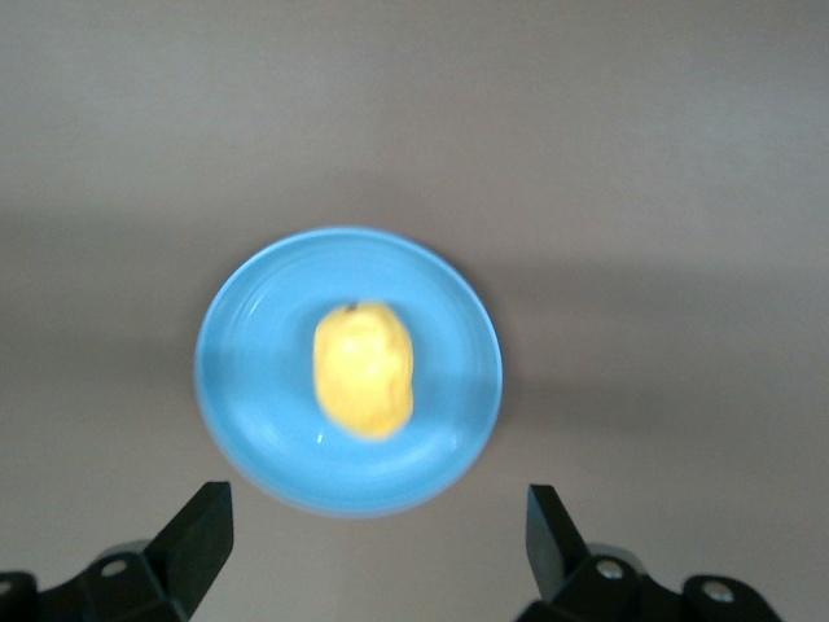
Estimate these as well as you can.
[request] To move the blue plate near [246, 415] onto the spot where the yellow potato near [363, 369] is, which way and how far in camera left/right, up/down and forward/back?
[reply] right: 8.7 centimetres; up: 3.8 centimetres; back: 5.4 centimetres
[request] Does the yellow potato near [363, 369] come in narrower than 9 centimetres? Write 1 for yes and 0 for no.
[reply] 1
